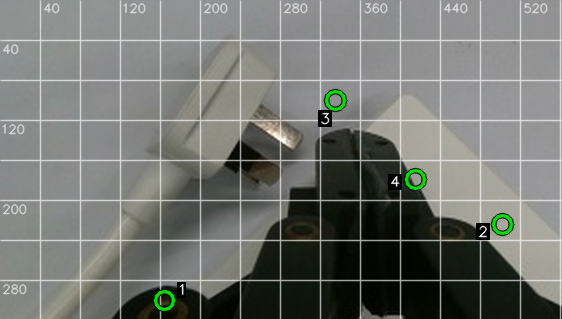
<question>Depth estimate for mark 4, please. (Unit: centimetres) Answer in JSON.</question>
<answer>{"estimate_cm": 11.4}</answer>
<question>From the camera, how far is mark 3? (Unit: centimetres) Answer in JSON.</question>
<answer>{"estimate_cm": 14.7}</answer>
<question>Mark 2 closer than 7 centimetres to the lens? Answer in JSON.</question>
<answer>{"estimate": false}</answer>
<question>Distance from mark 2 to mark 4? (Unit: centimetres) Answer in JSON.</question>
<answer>{"estimate_cm": 2.7}</answer>
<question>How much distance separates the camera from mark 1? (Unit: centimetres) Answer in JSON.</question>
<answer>{"estimate_cm": 6.4}</answer>
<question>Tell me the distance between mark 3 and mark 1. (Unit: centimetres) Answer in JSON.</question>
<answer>{"estimate_cm": 10.0}</answer>
